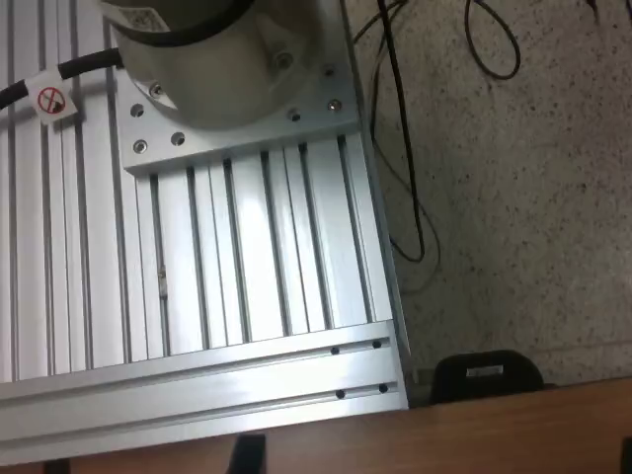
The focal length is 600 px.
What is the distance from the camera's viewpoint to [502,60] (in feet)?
4.205

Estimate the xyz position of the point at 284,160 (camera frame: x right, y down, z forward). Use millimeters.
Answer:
(-23, -60, 462)

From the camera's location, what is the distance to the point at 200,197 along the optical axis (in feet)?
1.539

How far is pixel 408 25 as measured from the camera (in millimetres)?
1340

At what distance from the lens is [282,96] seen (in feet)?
1.450

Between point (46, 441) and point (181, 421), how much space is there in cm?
10.3

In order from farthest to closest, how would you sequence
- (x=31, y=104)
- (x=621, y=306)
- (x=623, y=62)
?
(x=623, y=62) > (x=621, y=306) > (x=31, y=104)

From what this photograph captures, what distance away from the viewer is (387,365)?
410 mm

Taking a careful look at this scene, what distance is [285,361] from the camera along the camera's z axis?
16.75 inches

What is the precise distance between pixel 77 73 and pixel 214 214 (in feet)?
0.539

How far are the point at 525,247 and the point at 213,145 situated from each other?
34.60 inches

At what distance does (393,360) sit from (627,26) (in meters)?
1.145

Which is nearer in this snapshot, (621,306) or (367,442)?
(367,442)

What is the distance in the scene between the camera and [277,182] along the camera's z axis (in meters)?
0.461

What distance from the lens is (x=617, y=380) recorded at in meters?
0.442

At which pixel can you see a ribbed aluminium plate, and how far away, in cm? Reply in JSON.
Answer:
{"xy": [248, 277], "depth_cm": 44.7}

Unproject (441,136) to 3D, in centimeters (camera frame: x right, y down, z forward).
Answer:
(26.5, -21.4, 126.5)

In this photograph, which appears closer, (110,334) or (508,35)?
(110,334)
